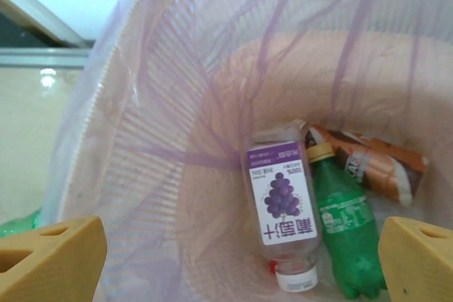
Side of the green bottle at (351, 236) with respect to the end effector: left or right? Right.
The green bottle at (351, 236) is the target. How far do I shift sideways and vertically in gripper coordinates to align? 10.9 cm right, then 17.9 cm down.
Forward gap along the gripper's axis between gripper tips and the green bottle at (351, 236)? 16.4 cm.
